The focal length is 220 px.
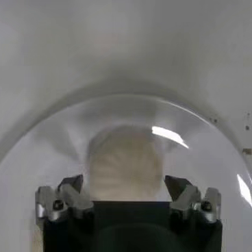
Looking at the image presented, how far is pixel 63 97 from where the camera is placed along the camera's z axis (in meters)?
0.244

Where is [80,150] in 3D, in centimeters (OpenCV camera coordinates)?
(-4.8, 2.6, 23.4)

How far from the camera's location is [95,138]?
0.236 m

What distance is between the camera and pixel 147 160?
0.251 meters

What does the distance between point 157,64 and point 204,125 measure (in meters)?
0.088

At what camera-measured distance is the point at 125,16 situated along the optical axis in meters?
0.256

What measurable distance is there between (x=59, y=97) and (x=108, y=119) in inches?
2.37

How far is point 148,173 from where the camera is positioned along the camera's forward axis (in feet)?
0.828

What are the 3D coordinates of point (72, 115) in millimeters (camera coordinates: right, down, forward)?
(-55, -11, 224)

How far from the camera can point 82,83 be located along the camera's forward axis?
0.247 meters

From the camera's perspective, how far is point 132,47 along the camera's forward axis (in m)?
0.258

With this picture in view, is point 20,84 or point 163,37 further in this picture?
point 163,37

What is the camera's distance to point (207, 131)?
25.0 cm

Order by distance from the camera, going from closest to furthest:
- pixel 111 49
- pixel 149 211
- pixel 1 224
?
pixel 149 211, pixel 1 224, pixel 111 49

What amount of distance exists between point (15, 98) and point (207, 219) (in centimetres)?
21.3

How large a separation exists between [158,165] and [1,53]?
0.209 meters

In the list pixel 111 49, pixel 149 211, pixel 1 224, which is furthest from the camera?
pixel 111 49

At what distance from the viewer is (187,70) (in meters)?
0.270

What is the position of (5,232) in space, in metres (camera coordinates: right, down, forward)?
(-0.121, 0.107, 0.218)

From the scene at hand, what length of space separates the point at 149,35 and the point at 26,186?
21.3cm

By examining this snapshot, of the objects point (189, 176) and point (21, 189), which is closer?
point (21, 189)

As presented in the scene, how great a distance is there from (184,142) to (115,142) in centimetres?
7.6
